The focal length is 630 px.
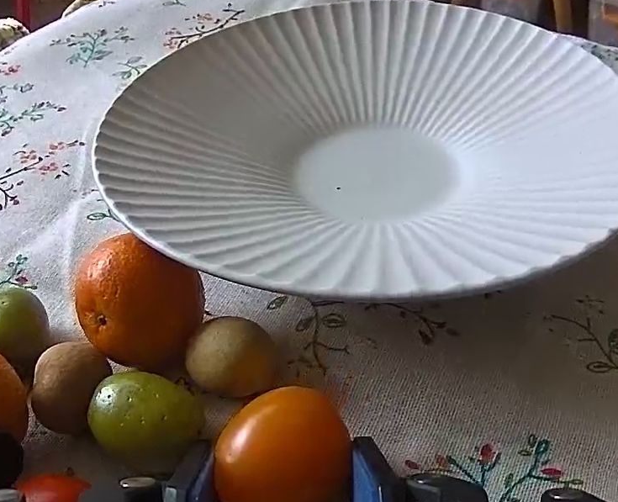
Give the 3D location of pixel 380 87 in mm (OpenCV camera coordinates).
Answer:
(33, -76, 284)

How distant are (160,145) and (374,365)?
0.120 meters

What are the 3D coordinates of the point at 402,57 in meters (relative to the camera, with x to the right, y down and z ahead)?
(0.045, -0.093, 0.289)

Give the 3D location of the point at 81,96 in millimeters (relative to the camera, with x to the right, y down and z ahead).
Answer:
(-130, -91, 338)

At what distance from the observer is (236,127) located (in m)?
0.264

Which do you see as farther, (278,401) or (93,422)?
(93,422)

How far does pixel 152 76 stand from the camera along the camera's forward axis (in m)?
0.263

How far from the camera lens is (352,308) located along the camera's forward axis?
201 mm

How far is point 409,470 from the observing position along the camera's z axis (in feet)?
0.526

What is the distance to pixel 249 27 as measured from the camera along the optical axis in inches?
11.68

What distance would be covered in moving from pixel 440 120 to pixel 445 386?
0.135m

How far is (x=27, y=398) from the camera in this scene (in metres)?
0.180

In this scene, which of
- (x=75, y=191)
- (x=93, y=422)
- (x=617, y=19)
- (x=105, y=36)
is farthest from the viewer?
(x=617, y=19)

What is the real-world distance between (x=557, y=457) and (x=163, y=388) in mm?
109

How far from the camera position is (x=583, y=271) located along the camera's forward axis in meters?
0.210

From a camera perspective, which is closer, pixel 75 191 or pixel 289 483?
pixel 289 483

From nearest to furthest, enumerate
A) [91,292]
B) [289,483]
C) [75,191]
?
[289,483] → [91,292] → [75,191]

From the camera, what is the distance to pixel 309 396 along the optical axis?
0.440 feet

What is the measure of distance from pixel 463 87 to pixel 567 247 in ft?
0.440

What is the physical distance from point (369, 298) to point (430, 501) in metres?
0.065

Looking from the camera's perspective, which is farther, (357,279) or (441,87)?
(441,87)

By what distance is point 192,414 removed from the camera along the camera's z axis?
157 millimetres
